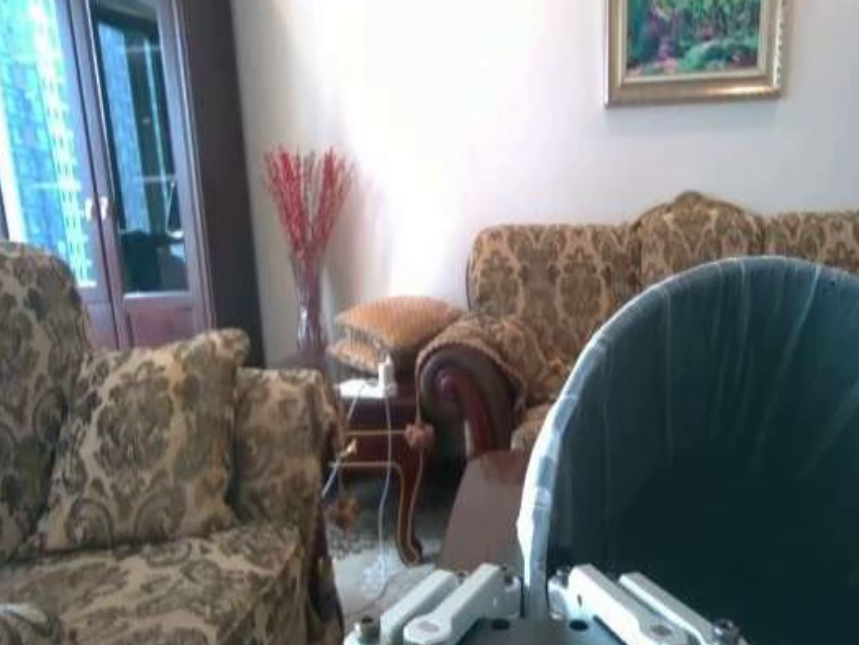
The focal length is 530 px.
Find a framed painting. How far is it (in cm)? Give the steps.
Location: (684, 40)
Opposite edges: (607, 43), (781, 43)
Span in the image = 781 - 607 = 174 px
Actual span ~ 79.3 cm
Depth = focal length * actual span / span in the image = 530 * 79.3 / 174 = 241.5 cm
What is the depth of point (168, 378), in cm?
125.9
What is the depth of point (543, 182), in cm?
260.8
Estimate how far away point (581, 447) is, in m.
0.21
